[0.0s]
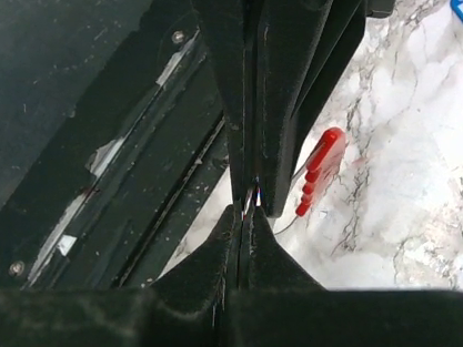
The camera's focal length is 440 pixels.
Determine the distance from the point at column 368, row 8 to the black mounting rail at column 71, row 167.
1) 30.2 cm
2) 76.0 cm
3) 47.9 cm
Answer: 1
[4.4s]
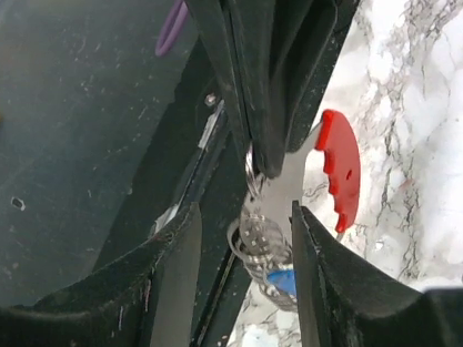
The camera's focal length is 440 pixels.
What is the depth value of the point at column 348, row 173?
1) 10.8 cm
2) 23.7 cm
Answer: 2
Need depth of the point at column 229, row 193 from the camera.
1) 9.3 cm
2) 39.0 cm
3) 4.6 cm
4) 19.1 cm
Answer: 2
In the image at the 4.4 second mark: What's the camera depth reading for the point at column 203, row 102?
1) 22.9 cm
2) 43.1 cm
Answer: 2
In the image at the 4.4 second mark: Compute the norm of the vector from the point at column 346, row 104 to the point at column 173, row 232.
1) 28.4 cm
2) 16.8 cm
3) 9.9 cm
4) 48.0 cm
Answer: 1
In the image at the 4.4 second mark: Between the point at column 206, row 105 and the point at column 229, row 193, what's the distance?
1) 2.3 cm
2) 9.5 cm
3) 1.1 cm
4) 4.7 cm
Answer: 2
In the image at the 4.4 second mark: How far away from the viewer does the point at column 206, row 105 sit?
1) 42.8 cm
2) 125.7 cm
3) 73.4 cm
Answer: 1
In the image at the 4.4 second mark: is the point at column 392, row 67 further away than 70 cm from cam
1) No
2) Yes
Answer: 1
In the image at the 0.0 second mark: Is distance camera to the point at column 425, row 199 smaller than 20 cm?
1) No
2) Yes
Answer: 1
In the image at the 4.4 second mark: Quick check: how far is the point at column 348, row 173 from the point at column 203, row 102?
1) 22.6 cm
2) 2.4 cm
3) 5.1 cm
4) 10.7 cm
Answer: 1
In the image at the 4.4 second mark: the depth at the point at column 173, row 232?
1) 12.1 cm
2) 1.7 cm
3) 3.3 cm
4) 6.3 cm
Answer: 1
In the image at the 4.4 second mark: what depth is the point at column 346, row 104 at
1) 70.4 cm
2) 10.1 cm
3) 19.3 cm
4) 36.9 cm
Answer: 4
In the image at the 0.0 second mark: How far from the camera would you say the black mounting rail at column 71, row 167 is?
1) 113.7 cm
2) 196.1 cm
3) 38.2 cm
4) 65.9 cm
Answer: 3
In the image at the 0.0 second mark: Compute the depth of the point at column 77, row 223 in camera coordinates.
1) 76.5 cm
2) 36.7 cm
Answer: 2
